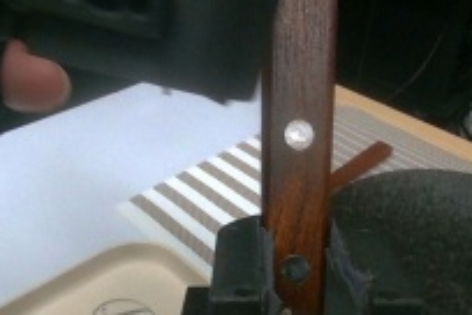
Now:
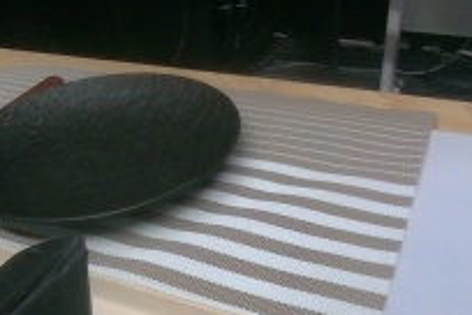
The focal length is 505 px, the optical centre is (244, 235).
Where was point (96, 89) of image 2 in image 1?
[446, 186]
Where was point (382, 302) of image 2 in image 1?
out of view
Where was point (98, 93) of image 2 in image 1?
[449, 193]
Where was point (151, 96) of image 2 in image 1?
out of view
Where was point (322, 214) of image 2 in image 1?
out of view
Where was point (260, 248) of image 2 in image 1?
out of view
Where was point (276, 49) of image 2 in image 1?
out of view
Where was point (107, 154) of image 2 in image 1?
[468, 291]
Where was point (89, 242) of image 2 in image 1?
out of view
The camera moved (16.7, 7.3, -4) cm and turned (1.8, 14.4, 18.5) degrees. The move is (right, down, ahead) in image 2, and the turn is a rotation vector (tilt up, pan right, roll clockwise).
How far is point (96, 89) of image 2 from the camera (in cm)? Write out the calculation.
Same point in image 1: (446, 186)
Lens distortion: small
Without the rotation = (446, 186) rotated by (-1.8, -14.4, -18.5) degrees = (290, 166)
Disparity in x = 290 - 96 = 194 px
Pixels from centre = 290 - 244 = 46 px
Depth = (focal length × move right - pixels from centre × move ahead) / disparity = (505 × 16.7 - 46 × (-4)) / 194 = (8433.5 - (-184)) / 194 = 8617.5 / 194 = 44.4 cm
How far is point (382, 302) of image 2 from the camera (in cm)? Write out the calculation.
Same point in image 1: out of view, so can't triangulate
Depth by eye ≈ 26.2 cm
